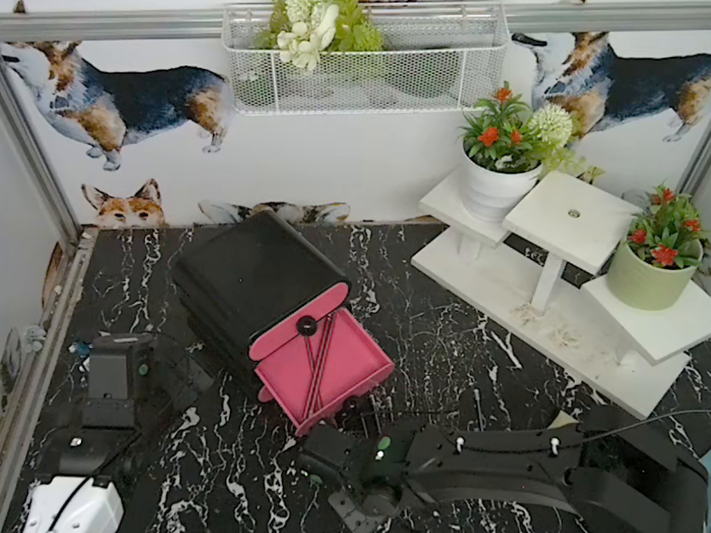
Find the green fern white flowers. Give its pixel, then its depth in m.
(310, 20), 0.810 m
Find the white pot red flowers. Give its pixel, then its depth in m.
(506, 146), 0.921 m
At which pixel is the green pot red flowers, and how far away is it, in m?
(654, 265), 0.834 m
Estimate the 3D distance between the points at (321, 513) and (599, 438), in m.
0.475
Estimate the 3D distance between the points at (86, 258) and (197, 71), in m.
0.437
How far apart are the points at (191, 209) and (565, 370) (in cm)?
75.5
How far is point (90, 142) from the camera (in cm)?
112.2
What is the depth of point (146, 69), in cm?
101.8
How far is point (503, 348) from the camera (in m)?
1.061
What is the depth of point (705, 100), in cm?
108.4
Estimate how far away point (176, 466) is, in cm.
93.4
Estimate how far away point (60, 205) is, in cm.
119.6
